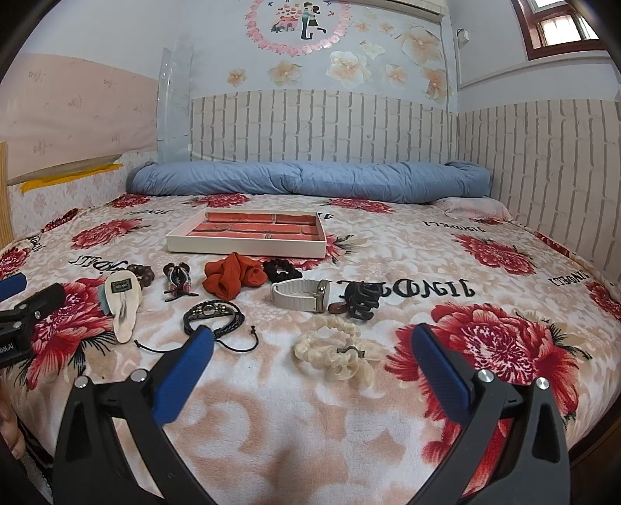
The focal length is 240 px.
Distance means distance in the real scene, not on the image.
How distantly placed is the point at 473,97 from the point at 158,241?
1784 mm

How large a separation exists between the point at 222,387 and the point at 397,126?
1614 millimetres

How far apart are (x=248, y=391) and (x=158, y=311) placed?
179 millimetres

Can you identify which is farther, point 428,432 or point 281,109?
point 281,109

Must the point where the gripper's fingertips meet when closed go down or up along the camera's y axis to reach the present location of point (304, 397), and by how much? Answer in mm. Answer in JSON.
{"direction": "down", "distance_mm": 80}

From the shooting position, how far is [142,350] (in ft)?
0.614

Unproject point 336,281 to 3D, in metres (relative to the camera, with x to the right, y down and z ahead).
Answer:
(0.040, 0.042, 0.381)

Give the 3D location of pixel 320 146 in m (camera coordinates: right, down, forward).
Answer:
(0.055, -0.680, 1.393)

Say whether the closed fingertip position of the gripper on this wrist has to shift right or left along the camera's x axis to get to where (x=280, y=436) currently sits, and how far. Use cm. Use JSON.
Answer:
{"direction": "left", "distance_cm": 2.4}

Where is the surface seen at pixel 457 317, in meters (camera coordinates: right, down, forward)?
(0.199, 0.086, 0.275)

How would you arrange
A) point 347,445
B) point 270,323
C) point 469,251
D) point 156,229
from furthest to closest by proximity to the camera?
point 156,229, point 469,251, point 270,323, point 347,445

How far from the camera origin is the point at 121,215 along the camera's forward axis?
739mm

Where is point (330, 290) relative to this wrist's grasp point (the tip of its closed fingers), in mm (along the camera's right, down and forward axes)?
(27, 16, 226)

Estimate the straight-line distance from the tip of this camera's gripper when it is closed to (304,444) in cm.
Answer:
9.8

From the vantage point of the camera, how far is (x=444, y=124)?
1.279 m

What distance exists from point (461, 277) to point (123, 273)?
0.576m

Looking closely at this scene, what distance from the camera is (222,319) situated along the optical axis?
0.262 metres

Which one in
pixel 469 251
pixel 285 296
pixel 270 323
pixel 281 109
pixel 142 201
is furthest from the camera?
pixel 281 109

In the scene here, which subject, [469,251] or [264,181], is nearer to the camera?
[469,251]

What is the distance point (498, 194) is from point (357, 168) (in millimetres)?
792

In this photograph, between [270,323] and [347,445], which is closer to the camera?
[347,445]

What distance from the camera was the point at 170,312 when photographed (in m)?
0.262

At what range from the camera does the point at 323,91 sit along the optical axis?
49.03 inches

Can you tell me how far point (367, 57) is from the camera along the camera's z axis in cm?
112.8

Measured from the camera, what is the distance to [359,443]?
0.133 m

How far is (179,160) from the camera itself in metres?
1.392

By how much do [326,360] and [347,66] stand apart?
163.2cm
